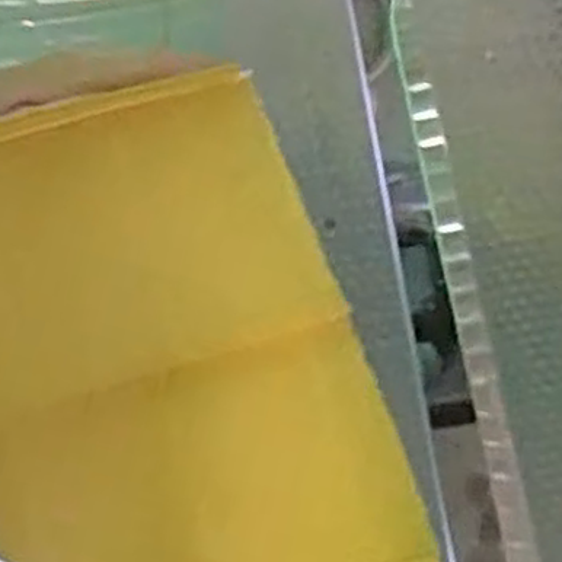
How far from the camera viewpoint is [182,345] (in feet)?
1.301

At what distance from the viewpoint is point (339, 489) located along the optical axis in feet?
1.291

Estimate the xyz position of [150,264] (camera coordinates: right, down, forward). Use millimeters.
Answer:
(-52, -7, 398)

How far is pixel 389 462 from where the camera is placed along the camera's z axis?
0.400m

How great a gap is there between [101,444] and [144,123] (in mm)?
128

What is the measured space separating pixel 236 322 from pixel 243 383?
0.024m

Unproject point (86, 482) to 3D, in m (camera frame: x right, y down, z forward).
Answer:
(-0.075, 0.078, 0.387)

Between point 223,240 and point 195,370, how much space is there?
0.053 meters

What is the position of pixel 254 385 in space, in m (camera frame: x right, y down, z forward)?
(-0.011, 0.041, 0.397)

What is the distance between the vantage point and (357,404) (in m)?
0.402

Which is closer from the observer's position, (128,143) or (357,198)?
(128,143)

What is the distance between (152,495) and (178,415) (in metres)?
0.032

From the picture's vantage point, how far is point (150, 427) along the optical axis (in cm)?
39.2

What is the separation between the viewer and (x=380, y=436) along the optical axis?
402 millimetres

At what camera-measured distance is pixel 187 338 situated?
0.397m

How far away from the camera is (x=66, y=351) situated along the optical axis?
39.2cm

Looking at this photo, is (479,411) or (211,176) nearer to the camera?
(211,176)

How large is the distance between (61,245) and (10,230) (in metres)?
0.021

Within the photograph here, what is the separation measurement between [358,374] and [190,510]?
8.6cm

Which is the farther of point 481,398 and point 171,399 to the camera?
point 481,398

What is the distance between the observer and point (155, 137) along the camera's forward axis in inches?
15.69
